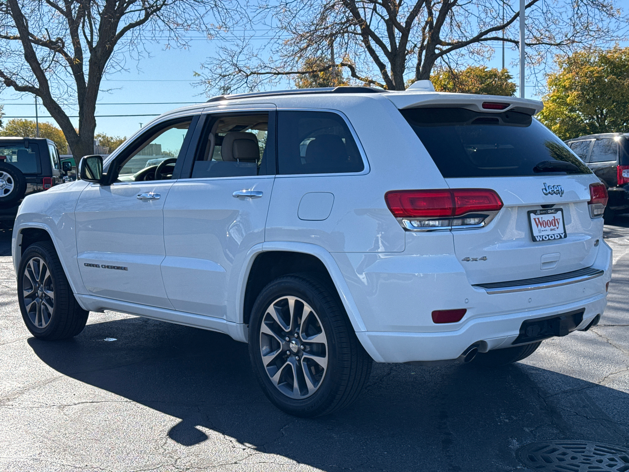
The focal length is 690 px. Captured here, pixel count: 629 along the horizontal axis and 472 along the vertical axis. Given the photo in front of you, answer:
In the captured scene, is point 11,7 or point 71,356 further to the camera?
point 11,7

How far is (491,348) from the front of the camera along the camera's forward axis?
360cm

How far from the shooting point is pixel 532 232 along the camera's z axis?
12.1 ft

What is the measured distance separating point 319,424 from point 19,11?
21.5 metres

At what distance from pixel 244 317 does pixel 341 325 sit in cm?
83

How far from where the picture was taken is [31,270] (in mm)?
6012

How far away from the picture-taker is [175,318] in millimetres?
4773

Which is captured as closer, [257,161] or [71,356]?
[257,161]

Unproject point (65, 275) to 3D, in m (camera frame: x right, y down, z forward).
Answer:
(-2.07, 0.33, 5.73)

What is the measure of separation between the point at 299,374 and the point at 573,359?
7.59 feet

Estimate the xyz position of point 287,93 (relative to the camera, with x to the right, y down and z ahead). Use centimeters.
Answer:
(-18, -94, 456)

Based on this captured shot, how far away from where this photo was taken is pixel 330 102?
13.3 ft

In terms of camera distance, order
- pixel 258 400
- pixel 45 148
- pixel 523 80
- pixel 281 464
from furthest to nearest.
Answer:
1. pixel 523 80
2. pixel 45 148
3. pixel 258 400
4. pixel 281 464

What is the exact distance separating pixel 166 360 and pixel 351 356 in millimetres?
2122

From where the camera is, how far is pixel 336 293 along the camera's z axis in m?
3.85

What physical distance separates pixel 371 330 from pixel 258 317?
32.9 inches

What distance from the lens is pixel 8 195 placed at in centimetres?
1256

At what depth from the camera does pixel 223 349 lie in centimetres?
562

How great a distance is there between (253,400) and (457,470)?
4.99ft

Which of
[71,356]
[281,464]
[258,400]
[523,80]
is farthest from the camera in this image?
[523,80]

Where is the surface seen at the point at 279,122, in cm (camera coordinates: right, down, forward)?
(-22, -71, 433)

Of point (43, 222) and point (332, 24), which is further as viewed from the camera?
point (332, 24)

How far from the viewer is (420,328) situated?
348cm
